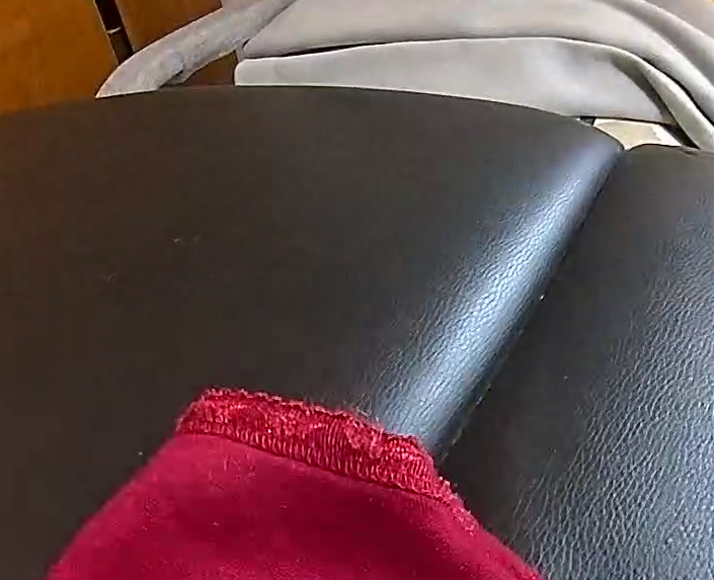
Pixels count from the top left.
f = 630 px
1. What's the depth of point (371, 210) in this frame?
0.249 m
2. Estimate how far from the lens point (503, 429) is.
0.161 m
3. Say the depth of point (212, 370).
0.187 m
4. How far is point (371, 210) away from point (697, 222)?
0.130 m
